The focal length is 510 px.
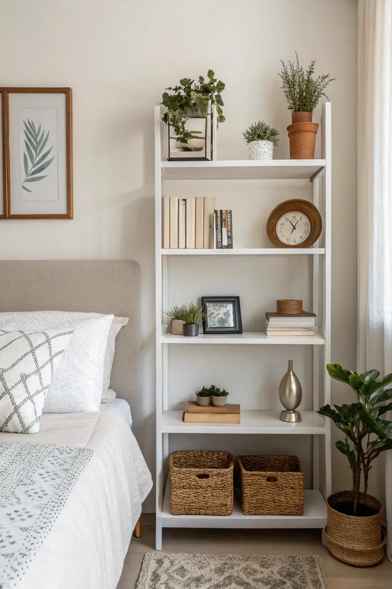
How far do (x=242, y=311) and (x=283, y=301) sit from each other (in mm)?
256

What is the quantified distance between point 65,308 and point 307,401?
1285mm

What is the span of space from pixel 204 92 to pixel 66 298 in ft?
3.76

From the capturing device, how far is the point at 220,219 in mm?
2291

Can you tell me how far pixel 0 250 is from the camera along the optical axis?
8.41ft

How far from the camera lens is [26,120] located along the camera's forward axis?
8.25 ft

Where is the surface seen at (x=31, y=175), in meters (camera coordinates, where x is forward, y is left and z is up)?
(2.53, 0.83, 0.60)

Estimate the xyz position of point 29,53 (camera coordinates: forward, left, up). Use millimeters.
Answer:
(2509, 835, 1205)

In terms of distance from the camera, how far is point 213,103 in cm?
220

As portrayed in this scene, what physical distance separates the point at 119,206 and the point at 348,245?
1.16 meters

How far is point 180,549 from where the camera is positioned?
2.25 m

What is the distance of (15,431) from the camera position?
69.3 inches

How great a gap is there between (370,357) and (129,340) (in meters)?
1.11

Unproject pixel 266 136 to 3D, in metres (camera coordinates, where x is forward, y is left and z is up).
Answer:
(2.30, -0.32, 0.72)

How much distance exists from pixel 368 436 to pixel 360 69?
1705 mm

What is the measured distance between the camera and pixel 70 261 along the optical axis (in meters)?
2.47

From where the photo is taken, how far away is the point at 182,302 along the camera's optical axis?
255 cm

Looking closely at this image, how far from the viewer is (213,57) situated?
249 cm
